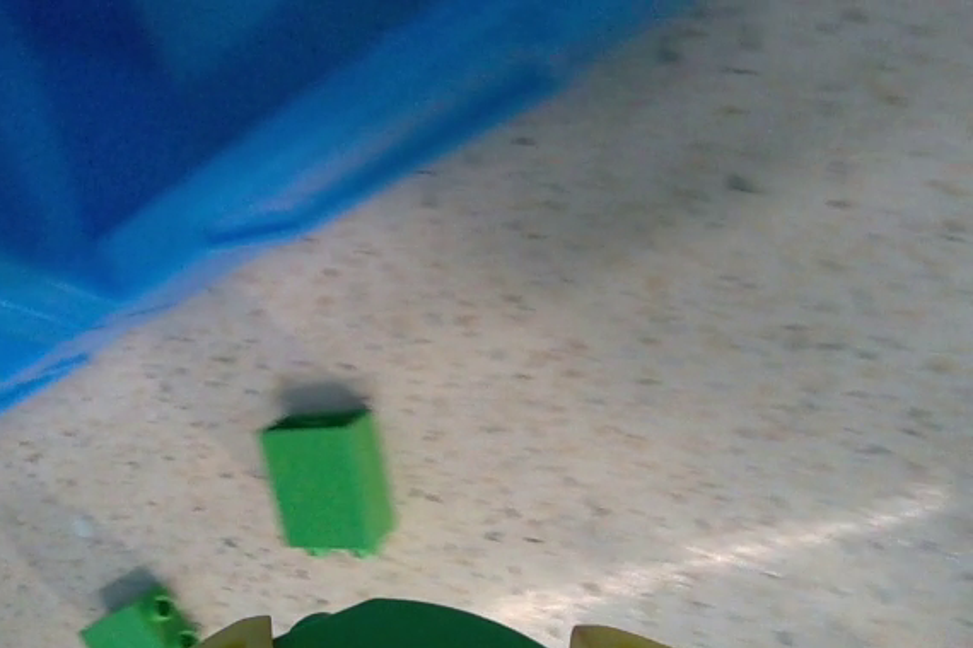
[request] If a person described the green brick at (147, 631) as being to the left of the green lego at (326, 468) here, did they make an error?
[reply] no
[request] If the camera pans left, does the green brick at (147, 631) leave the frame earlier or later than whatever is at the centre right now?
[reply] later
